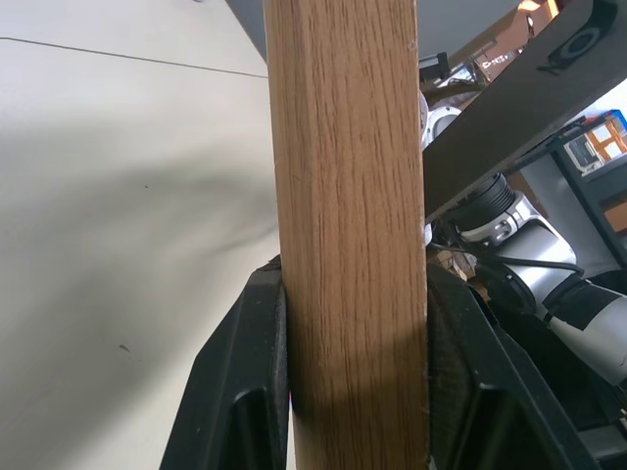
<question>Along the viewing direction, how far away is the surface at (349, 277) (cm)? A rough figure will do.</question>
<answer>7</answer>
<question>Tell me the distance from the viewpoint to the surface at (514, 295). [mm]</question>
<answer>323</answer>
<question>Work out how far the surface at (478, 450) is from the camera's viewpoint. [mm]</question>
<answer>61</answer>
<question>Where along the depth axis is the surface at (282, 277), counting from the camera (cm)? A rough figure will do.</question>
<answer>8</answer>
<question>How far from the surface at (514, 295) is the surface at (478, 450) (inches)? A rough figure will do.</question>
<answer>12</answer>
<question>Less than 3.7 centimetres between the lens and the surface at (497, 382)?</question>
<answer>no</answer>
